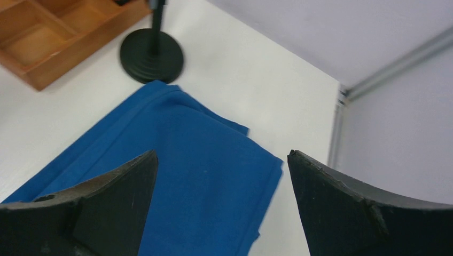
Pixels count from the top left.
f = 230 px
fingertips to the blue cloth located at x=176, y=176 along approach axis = 2.6 in
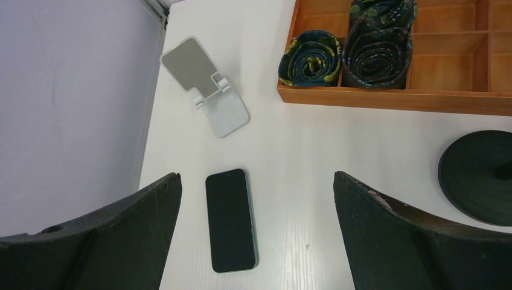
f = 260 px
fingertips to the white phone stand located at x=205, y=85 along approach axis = 10.3 in
